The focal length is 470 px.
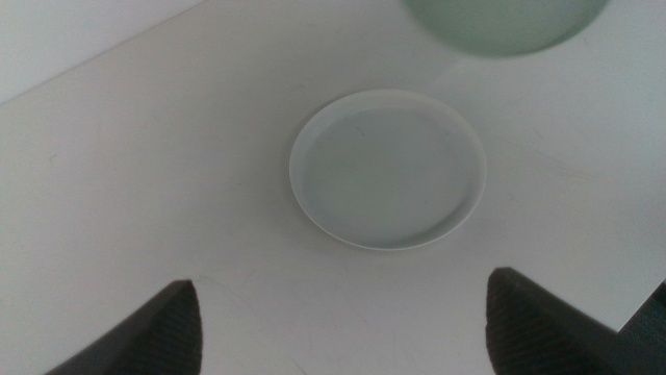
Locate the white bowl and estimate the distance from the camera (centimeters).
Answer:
[387,170], 46.4 centimeters

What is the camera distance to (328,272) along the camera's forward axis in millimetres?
416

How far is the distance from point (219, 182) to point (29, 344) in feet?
0.687

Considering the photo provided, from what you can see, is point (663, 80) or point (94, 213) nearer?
point (94, 213)

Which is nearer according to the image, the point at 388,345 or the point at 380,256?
the point at 388,345

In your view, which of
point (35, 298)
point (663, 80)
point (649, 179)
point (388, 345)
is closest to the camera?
point (388, 345)

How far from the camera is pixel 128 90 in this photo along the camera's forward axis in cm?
56.2

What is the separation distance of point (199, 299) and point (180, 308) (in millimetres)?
321

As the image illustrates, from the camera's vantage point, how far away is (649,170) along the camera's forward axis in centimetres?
45.6

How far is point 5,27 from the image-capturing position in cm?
50.3

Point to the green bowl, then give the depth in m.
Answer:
(500, 25), 0.384 m

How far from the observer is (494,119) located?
0.506 metres

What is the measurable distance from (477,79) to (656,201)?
219 mm

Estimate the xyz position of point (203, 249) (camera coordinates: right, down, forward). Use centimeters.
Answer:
(-11.9, 5.7, 43.5)

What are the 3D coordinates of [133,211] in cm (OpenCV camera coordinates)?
(-19.3, 2.4, 46.1)

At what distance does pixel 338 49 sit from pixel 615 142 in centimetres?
32.7

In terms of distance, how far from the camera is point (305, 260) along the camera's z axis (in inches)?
16.69

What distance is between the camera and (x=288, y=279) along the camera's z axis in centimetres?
41.5

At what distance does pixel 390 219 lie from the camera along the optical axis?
434mm
